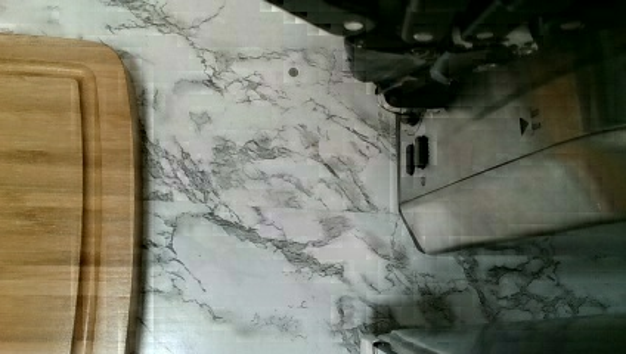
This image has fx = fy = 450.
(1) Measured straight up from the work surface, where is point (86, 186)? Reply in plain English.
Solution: It's 1.8 centimetres up.
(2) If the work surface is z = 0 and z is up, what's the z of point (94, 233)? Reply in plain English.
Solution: Its height is 1.8 centimetres.
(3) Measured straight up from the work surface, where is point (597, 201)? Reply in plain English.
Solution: It's 15.3 centimetres up.
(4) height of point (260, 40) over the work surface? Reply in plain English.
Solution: Its height is 0.0 centimetres.
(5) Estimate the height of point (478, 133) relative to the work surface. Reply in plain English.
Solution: Its height is 11.6 centimetres.
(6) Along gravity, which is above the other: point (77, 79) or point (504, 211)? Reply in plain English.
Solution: It's point (504, 211).
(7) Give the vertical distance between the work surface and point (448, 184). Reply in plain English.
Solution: It's 8.8 centimetres up.
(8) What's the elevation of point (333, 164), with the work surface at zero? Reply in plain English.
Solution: Its height is 0.0 centimetres.
